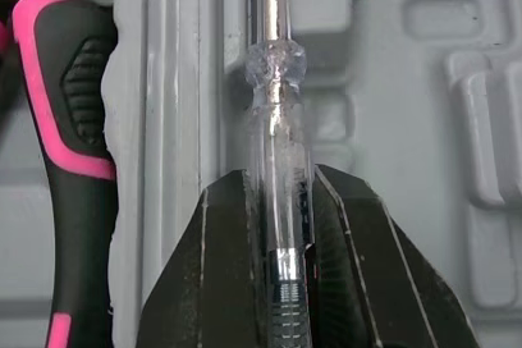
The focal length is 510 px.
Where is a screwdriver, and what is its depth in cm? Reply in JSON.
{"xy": [276, 63], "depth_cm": 10.3}
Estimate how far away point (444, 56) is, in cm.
11.2
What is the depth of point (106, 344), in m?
0.105
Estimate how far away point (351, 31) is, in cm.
11.2
